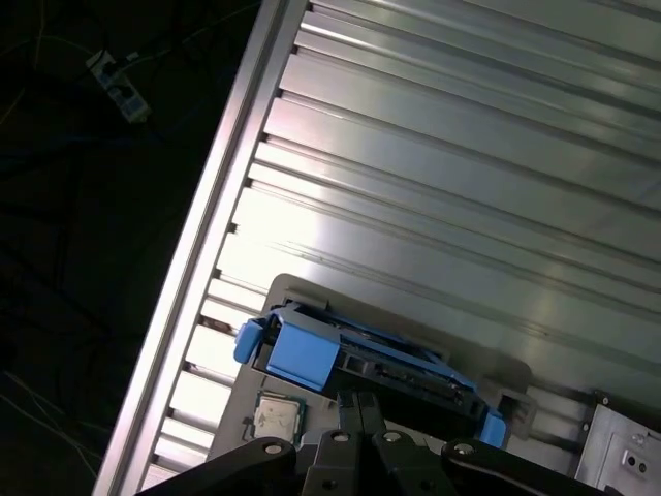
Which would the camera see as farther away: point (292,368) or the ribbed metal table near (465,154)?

the ribbed metal table near (465,154)

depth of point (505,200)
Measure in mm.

about 331mm

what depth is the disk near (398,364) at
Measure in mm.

about 190mm

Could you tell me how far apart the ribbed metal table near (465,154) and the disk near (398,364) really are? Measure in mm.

about 211mm

